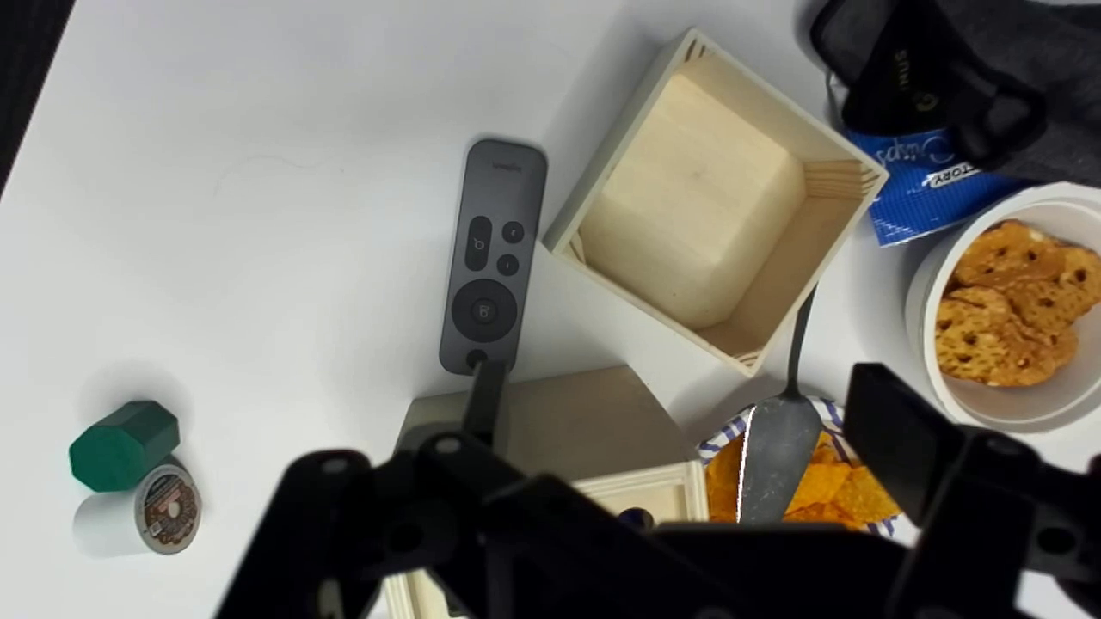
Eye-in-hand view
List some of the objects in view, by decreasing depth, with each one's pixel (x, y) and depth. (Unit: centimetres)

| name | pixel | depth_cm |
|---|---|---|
| orange chip | [820, 482] | 40.3 |
| orange chip | [722, 474] | 39.5 |
| brown cookie | [979, 338] | 38.8 |
| square wooden box | [713, 204] | 38.5 |
| brown cookie | [1011, 252] | 38.4 |
| black spatula | [781, 434] | 38.1 |
| white bowl | [1071, 212] | 36.9 |
| blue snack bag | [929, 188] | 36.8 |
| gray remote control | [502, 190] | 36.6 |
| green hexagonal object | [116, 452] | 33.5 |
| square wooden box | [603, 432] | 30.6 |

